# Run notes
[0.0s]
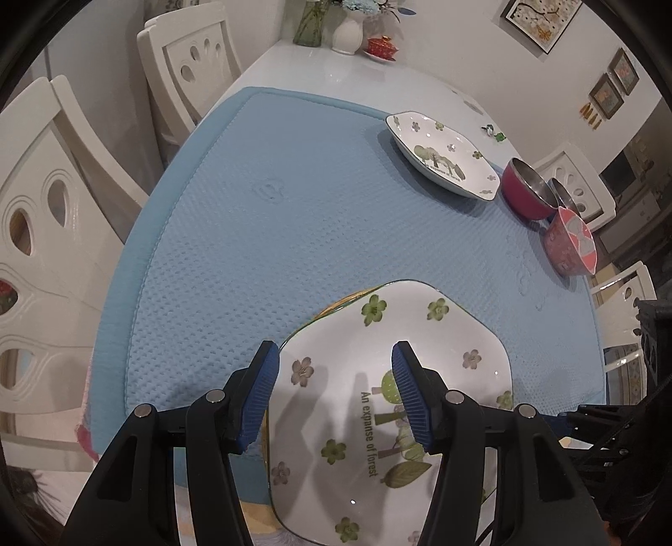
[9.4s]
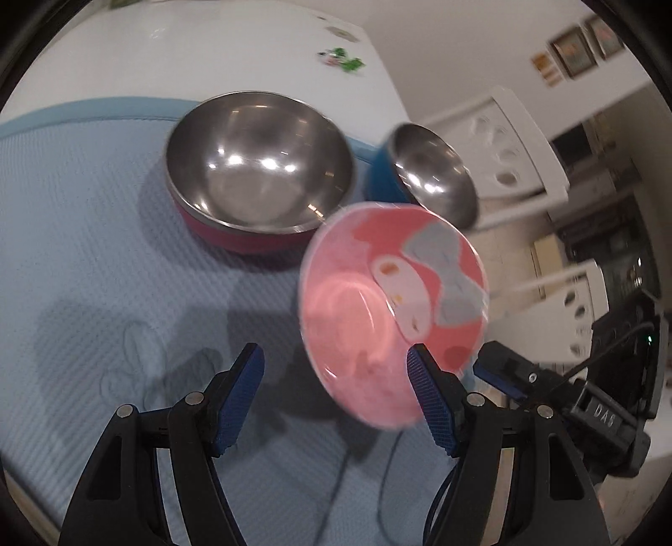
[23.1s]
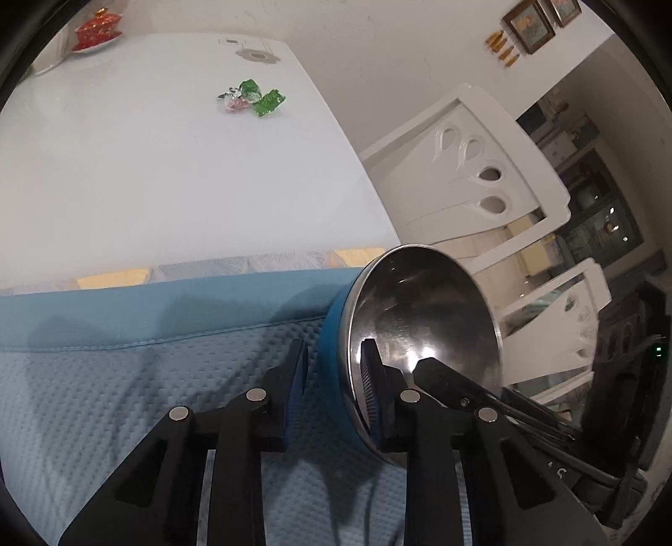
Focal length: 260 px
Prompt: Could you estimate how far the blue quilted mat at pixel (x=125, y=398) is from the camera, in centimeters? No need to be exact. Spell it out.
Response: Nine centimetres

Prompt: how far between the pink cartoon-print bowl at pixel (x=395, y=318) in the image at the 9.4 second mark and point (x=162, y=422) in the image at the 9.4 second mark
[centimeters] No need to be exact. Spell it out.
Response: Eighteen centimetres

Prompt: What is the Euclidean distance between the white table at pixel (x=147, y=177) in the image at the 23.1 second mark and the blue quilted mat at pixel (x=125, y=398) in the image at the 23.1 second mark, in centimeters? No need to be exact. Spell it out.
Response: Sixteen centimetres

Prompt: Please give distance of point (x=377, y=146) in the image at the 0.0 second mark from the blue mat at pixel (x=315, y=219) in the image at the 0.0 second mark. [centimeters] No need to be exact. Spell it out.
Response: Sixteen centimetres

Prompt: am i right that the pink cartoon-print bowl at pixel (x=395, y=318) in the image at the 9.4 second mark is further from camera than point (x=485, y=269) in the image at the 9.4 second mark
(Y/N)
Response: N

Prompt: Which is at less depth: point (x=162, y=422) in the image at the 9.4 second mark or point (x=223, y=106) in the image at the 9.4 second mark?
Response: Point (x=162, y=422) in the image at the 9.4 second mark

